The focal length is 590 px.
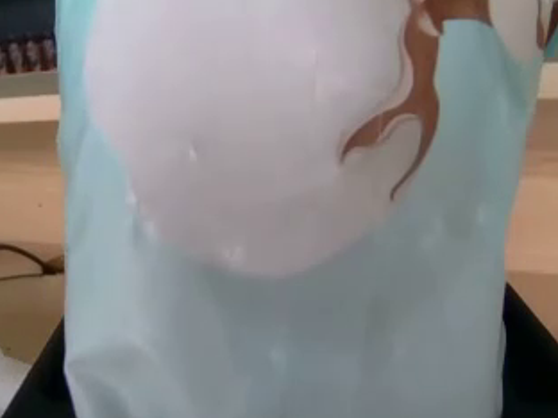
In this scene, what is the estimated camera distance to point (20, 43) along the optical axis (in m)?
2.159

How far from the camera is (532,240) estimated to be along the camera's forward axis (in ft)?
1.410

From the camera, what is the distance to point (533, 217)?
1.387 ft

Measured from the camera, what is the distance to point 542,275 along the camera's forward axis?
43.0 cm

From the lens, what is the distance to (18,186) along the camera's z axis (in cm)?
57.3

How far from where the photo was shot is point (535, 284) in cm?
41.9

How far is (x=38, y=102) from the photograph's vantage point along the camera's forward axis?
1.414 ft

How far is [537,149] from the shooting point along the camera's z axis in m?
0.403

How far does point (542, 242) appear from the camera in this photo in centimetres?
42.7
